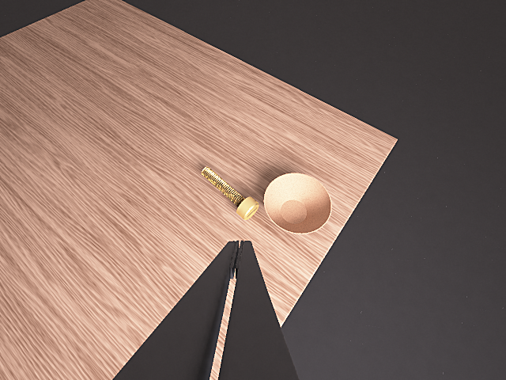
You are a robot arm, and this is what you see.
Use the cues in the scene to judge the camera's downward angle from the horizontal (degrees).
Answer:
61
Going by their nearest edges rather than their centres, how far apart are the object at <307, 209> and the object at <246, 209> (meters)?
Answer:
0.014
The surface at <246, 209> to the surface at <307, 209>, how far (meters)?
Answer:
0.115
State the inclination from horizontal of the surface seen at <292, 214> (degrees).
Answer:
0
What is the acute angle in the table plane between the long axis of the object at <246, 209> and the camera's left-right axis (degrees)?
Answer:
44
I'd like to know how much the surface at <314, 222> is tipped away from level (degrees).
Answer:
51
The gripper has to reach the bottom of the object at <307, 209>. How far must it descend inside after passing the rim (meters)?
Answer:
0.040
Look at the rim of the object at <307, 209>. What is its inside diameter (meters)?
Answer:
0.109
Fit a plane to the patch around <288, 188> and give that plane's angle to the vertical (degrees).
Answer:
40
